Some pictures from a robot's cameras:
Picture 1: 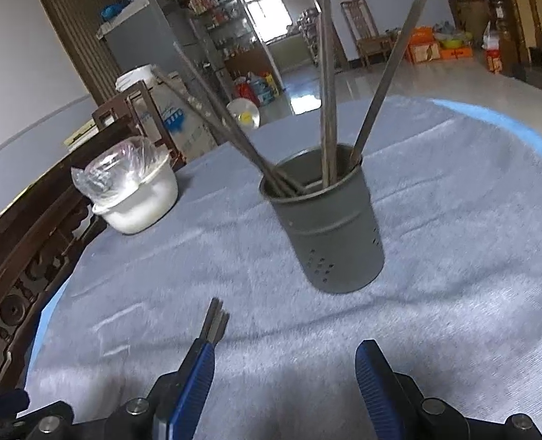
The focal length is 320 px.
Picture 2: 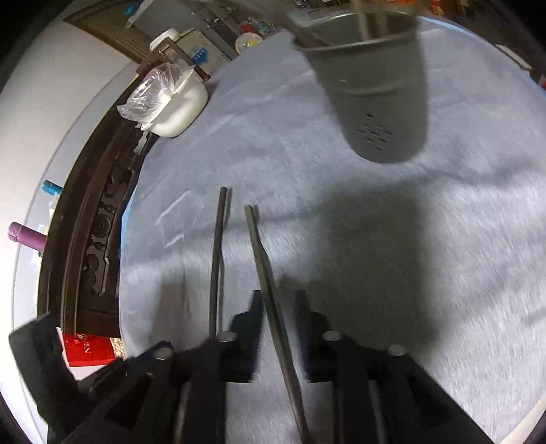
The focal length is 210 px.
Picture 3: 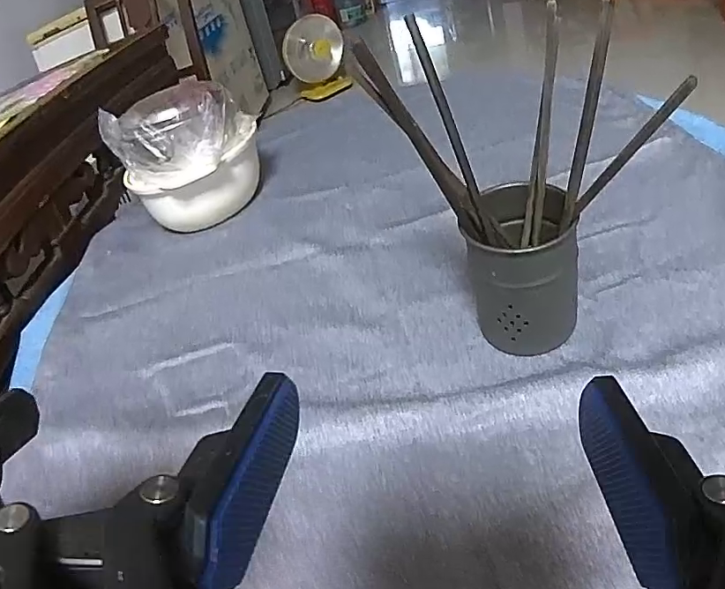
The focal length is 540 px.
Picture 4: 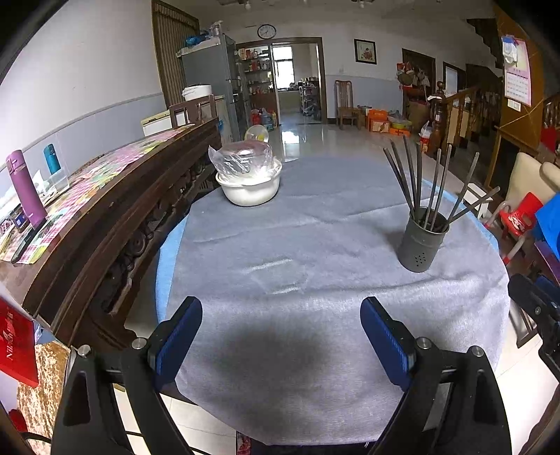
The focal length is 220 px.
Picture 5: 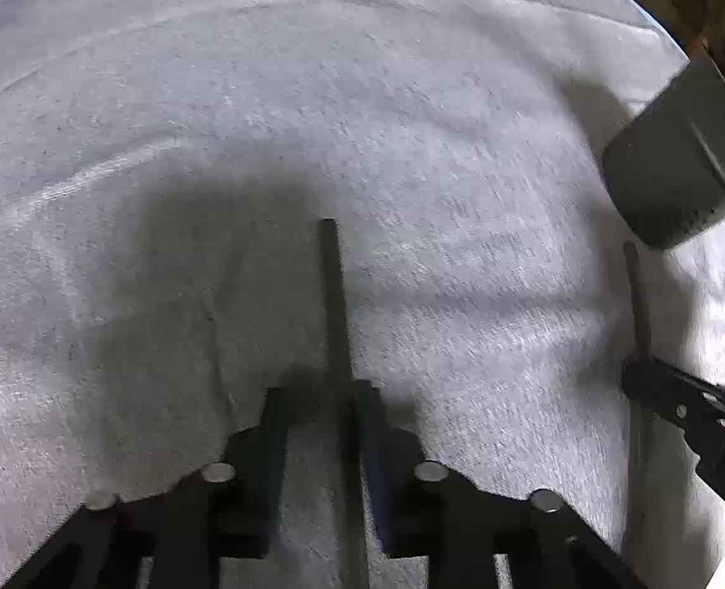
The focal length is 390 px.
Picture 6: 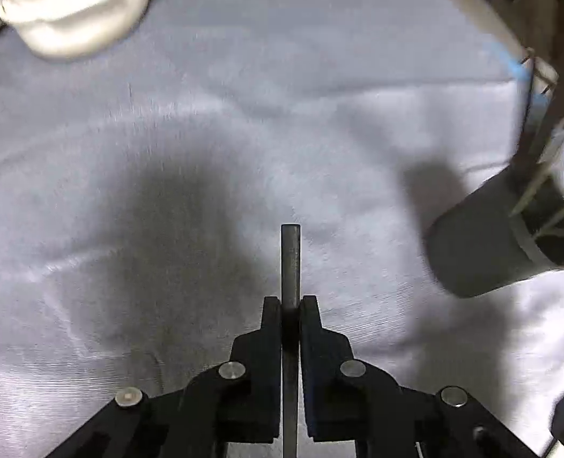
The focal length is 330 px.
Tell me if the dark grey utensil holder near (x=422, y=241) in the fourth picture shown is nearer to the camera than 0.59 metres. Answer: Yes.
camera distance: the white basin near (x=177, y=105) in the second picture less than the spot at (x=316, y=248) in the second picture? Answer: No.
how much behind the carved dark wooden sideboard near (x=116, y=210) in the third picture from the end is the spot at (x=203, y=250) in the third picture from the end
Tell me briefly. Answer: 0.116 metres farther.
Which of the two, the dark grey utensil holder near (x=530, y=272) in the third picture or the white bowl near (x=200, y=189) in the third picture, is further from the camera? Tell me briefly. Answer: The white bowl is further.
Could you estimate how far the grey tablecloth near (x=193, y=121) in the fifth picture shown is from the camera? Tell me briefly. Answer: The depth is 0.141 metres.
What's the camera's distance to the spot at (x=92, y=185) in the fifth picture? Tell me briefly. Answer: Somewhere near 0.127 metres.
